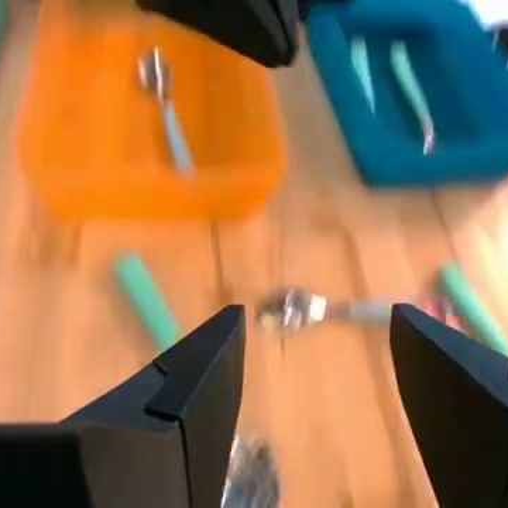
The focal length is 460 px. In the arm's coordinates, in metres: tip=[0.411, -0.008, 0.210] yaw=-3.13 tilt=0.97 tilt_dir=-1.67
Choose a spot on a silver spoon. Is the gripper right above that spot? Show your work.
Silver spoon: pixel (309, 306)
Spot straight below the gripper: (247, 476)
Gap right in the picture: about 0.041 m
Gap up in the picture: about 0.121 m
Picture right, in the arm's axes = (cos(yaw), sin(yaw)) = (cos(-3.13), sin(-3.13)) = (-1.000, -0.012)
Picture up, in the arm's axes = (-sin(yaw), cos(yaw)) = (0.012, -1.000)
Move = gap right * picture right + gap up * picture up = 0.041 * (-1.000, -0.012) + 0.121 * (0.012, -1.000) = (-0.040, -0.121) m
Target = tip + move = (0.411, -0.008) + (-0.040, -0.121) = (0.371, -0.129) m
Distance to move = sqrt((-0.040)^2 + (-0.121)^2) = 0.127 m
Lined up (within 0.02 m)? 0.127 >= 0.02, so no
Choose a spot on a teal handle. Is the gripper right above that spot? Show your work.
Teal handle: pixel (143, 299)
Spot straight below the gripper: (247, 476)
Gap right in the picture: about -0.080 m
Gap up in the picture: about 0.108 m
Picture right, in the arm's axes = (cos(yaw), sin(yaw)) = (cos(-3.13), sin(-3.13)) = (-1.000, -0.012)
Picture up, in the arm's axes = (-sin(yaw), cos(yaw)) = (0.012, -1.000)
Move = gap right * picture right + gap up * picture up = -0.080 * (-1.000, -0.012) + 0.108 * (0.012, -1.000) = (0.081, -0.107) m
Target = tip + move = (0.411, -0.008) + (0.081, -0.107) = (0.492, -0.115) m
Distance to move = sqrt(0.081^2 + (-0.107)^2) = 0.134 m
Lined up (within 0.02 m)? 0.134 >= 0.02, so no
